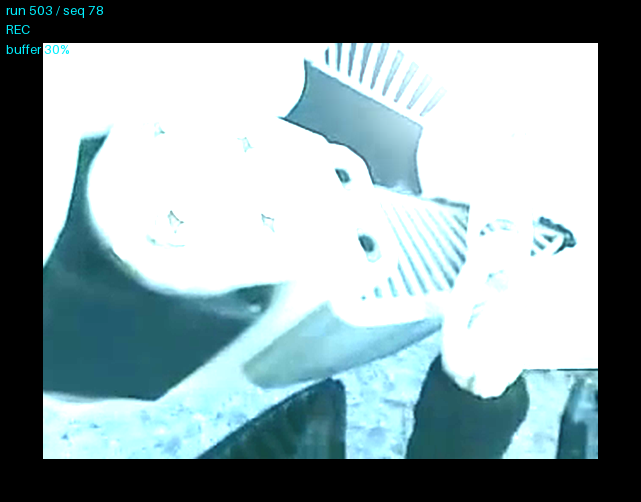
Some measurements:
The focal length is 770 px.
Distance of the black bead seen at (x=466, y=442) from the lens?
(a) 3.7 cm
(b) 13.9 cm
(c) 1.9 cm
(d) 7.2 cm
(b)
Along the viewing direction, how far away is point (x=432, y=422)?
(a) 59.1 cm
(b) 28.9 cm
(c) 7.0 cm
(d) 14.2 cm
(d)
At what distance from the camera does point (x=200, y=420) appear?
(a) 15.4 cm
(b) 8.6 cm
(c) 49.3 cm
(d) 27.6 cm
(d)
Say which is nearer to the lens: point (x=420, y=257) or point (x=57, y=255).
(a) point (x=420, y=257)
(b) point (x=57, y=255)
(b)
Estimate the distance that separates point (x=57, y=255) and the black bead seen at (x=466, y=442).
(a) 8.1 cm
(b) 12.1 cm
(a)
